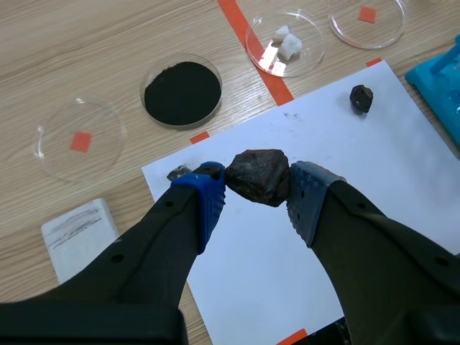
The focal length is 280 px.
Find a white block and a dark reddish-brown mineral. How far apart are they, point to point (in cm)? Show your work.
White block: at (78, 228), depth: about 25.8 cm
Dark reddish-brown mineral: at (258, 175), depth: about 13.0 cm
Difference across the image: about 16.0 cm
Depth difference = 25.8 - 13.0 = 12.8 cm
Distance = sqrt(difference across the image^2 + depth difference^2) = sqrt(16.0^2 + 12.8^2) = 20.5 cm
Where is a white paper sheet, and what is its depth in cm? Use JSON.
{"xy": [287, 237], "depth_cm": 26.7}
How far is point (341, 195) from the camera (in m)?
0.101
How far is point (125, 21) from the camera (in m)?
0.339
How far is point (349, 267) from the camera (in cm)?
9.7
